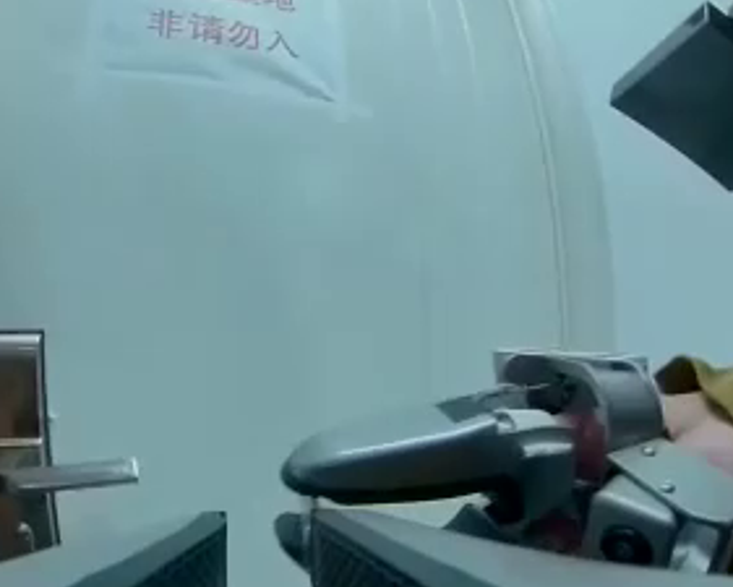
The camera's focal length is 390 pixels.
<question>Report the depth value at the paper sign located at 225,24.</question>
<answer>In this image, the depth of the paper sign located at 225,24 is roughly 40.4 centimeters.</answer>
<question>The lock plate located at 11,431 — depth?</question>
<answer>The lock plate located at 11,431 has a depth from the camera of 24.1 centimeters.</answer>
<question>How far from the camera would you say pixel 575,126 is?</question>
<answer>The distance between the lens and pixel 575,126 is 67.2 centimeters.</answer>
